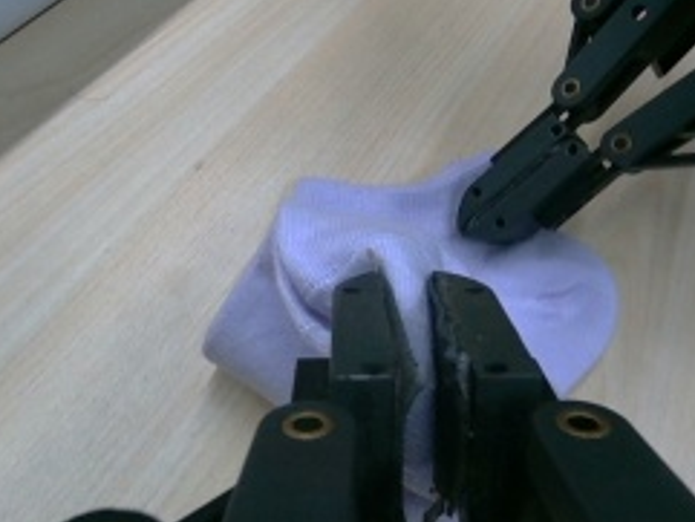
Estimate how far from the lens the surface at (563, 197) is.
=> About 166 mm.
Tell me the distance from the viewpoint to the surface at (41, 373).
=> About 152 mm.
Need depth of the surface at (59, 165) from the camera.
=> About 181 mm.
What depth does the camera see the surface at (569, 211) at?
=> About 170 mm.
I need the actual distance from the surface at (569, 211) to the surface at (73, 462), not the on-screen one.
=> About 140 mm.
